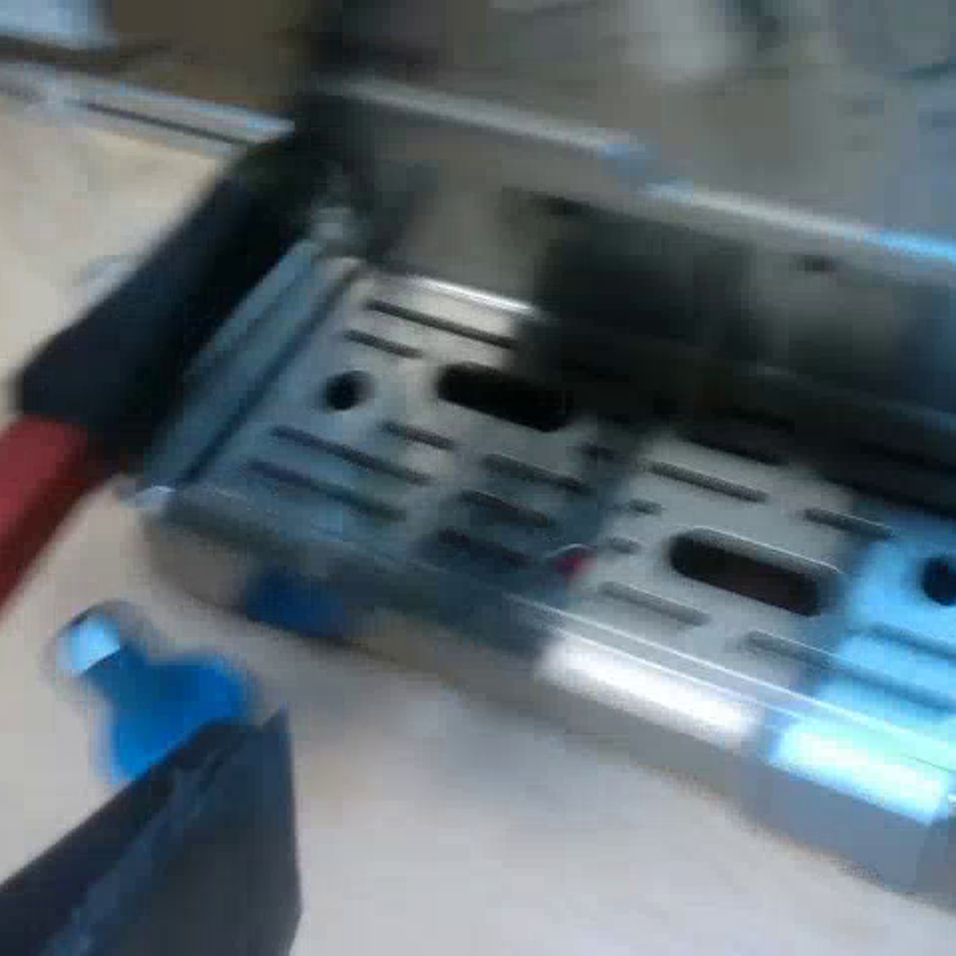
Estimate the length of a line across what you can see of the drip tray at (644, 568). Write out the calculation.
Real size ≈ 11.9 cm
Edges: (560, 720), (696, 395)
Apparent size = sqrt((696 - 560)^2 + (720 - 395)^2) = 352 px
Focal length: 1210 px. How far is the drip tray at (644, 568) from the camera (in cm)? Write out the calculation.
Depth = focal length * real size / apparent size = 1210 * 11.9 / 352 = 40.9 cm
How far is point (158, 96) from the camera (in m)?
0.27
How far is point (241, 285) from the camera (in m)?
0.28
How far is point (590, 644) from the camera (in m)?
0.37
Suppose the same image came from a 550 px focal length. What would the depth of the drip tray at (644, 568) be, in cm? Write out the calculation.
Depth = focal length * real size / apparent size = 550 * 11.9 / 352 = 18.6 cm
